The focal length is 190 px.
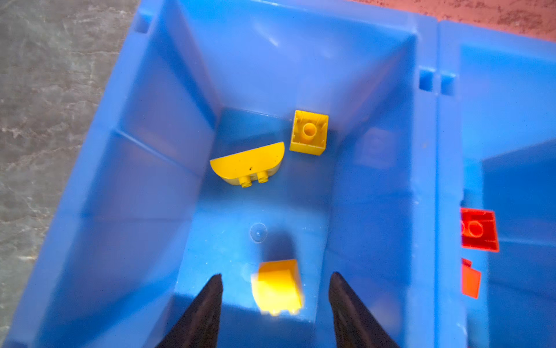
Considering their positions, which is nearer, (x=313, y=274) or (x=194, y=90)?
(x=194, y=90)

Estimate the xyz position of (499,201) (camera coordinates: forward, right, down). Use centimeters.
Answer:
(18.3, 21.0, 2.5)

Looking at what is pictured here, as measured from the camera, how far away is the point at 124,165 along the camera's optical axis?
9.5 centimetres

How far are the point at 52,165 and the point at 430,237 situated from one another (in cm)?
30.5

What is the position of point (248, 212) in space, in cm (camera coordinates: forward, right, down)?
(18.4, -2.6, 3.5)

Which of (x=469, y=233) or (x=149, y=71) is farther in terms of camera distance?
(x=469, y=233)

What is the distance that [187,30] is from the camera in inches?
4.74

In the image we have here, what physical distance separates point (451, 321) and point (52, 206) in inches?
11.70

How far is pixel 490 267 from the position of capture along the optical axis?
0.18 m

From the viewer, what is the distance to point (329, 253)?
164 millimetres

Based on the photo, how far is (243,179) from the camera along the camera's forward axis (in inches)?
6.53

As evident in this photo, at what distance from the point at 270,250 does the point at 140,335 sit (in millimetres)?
105

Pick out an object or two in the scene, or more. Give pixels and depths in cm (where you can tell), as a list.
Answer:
- blurred yellow brick (278, 286)
- yellow square brick (309, 132): 18.1 cm

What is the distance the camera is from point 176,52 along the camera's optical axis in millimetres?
116

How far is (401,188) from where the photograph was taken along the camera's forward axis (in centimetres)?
8.7

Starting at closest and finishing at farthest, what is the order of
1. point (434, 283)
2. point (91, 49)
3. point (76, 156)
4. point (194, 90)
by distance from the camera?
point (434, 283) → point (194, 90) → point (76, 156) → point (91, 49)

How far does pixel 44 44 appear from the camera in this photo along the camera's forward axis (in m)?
0.22

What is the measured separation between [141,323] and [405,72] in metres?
0.22
